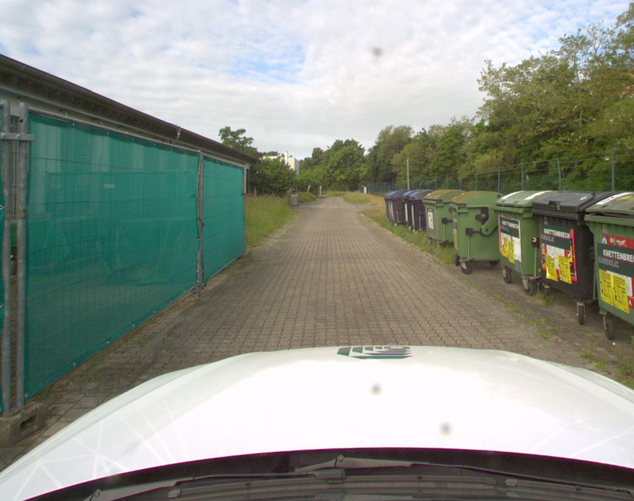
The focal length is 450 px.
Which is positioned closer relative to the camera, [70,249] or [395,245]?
[70,249]

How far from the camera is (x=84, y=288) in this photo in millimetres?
3765

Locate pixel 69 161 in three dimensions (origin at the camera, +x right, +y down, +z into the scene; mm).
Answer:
(-1781, -662, 3419)

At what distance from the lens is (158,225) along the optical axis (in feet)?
16.5

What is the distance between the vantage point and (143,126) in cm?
1629

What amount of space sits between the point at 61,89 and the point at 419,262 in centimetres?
921

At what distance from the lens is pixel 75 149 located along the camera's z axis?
3.48 meters

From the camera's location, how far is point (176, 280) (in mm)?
5627

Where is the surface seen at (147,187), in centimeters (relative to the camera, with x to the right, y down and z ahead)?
(-169, -65, 470)

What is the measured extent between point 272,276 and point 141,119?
33.8ft

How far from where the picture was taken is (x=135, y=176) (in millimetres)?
4438

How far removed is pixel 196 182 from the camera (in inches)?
243

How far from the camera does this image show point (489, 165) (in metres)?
46.2

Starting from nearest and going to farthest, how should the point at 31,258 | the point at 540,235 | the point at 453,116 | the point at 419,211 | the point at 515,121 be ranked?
the point at 31,258, the point at 540,235, the point at 419,211, the point at 515,121, the point at 453,116

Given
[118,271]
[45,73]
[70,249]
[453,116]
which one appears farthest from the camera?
[453,116]

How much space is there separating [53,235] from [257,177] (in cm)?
3369

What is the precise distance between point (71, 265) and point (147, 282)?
1.24 meters

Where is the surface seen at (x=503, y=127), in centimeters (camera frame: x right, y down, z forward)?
(1936, -1234, 4278)

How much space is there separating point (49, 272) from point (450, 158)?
6648 cm

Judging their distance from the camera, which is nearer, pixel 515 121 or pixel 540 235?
pixel 540 235

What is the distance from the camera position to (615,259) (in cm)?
388

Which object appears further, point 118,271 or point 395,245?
point 395,245

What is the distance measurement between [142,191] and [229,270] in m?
3.93
